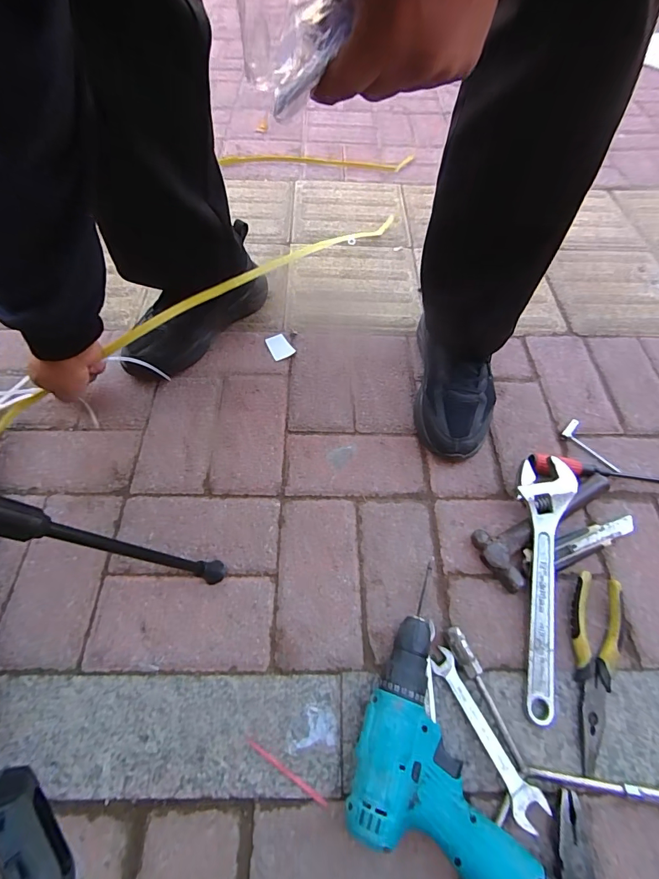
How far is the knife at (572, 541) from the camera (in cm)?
48.8
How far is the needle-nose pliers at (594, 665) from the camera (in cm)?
41.9
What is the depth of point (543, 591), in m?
0.45
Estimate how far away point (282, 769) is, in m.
0.38
